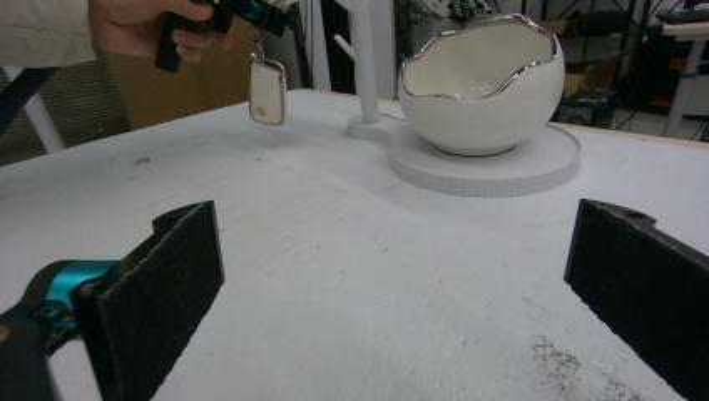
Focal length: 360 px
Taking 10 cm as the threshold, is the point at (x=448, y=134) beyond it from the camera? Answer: yes
